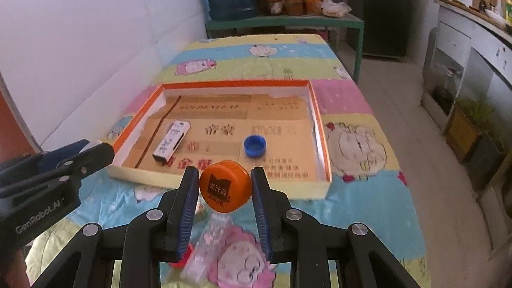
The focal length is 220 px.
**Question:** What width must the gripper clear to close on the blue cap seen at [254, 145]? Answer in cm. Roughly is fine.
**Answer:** It measures about 3 centimeters.

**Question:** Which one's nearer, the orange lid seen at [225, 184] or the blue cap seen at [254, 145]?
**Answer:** The closer one is the orange lid.

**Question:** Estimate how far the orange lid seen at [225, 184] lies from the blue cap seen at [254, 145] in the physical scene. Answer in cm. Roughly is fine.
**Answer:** It comes to 19 centimeters.

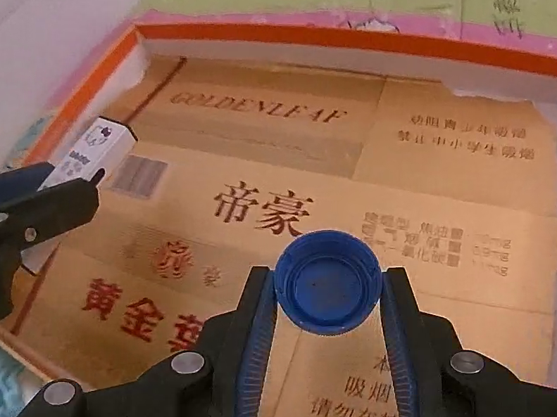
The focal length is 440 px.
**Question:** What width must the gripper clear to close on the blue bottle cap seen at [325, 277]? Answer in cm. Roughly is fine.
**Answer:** It measures about 3 centimeters.

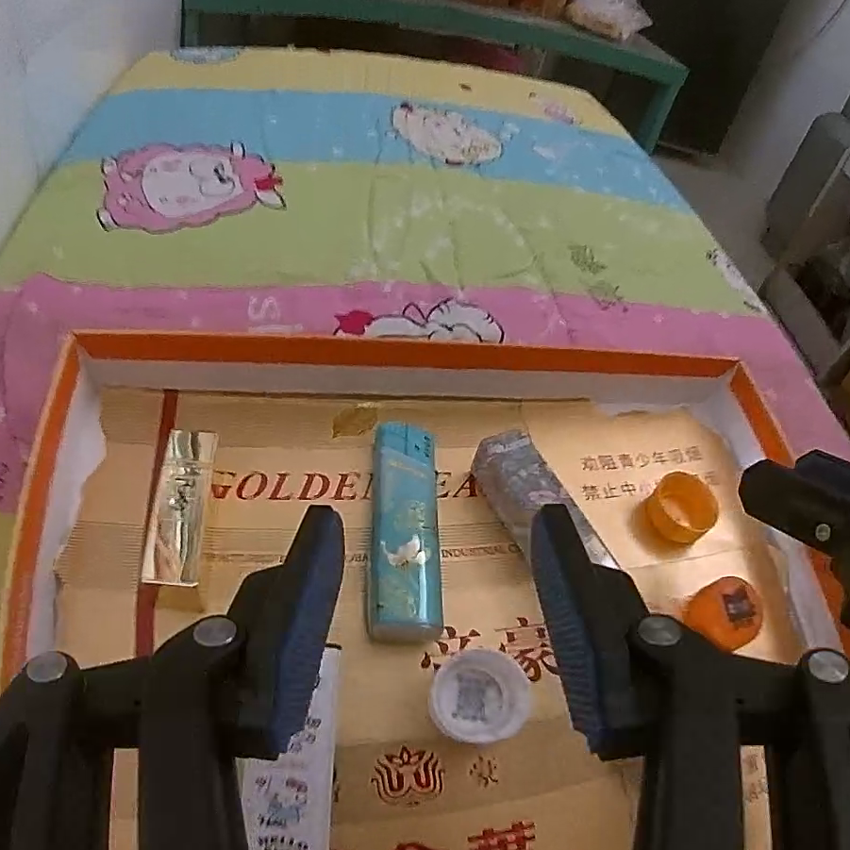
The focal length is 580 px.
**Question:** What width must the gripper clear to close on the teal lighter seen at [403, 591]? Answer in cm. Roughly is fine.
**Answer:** It measures about 2 centimeters.

